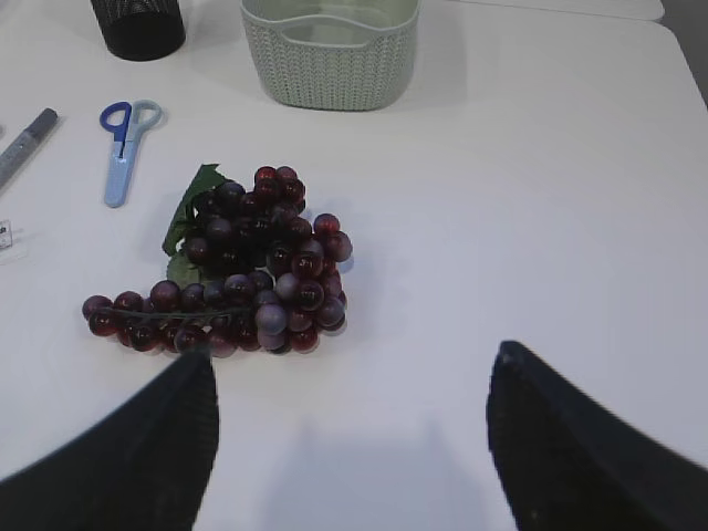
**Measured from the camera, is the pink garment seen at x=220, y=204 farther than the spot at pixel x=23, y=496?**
Not in view

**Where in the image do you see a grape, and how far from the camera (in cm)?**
x=238, y=272, 36.5 centimetres

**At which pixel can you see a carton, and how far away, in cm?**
Carton not visible

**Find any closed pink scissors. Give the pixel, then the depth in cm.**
Closed pink scissors not visible

